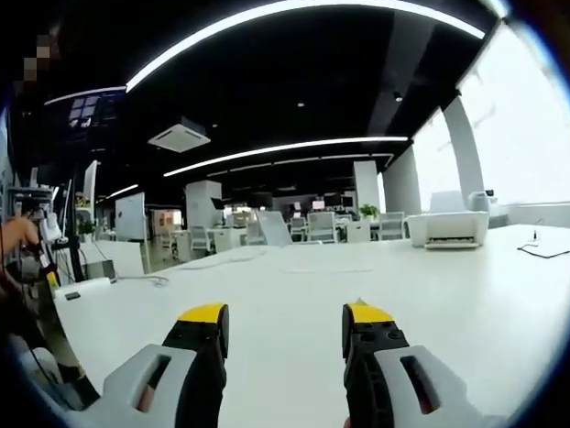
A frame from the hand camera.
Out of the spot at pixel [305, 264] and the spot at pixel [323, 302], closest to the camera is the spot at pixel [323, 302].
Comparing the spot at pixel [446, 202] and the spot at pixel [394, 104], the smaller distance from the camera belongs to the spot at pixel [446, 202].
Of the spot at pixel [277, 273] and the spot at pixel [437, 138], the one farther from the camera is the spot at pixel [437, 138].
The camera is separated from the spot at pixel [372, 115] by 303.8 cm.
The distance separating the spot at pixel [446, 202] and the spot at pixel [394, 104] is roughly 273.5 cm.
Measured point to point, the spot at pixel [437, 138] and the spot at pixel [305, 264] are 371.4 cm apart.
